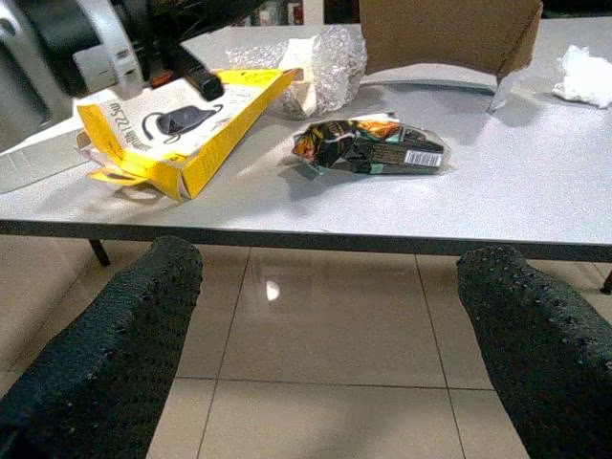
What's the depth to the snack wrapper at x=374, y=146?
28.3 cm
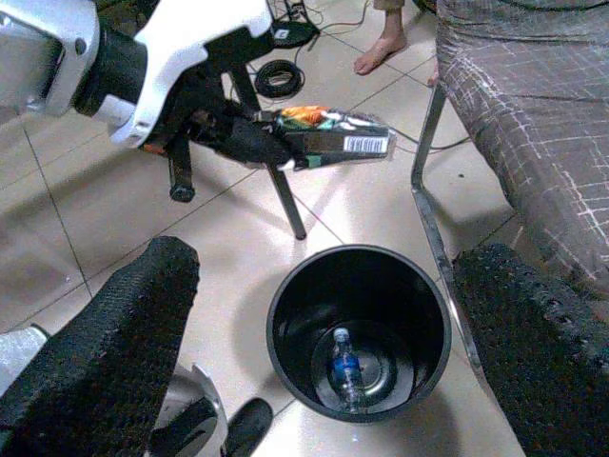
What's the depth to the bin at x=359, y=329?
71.4 cm
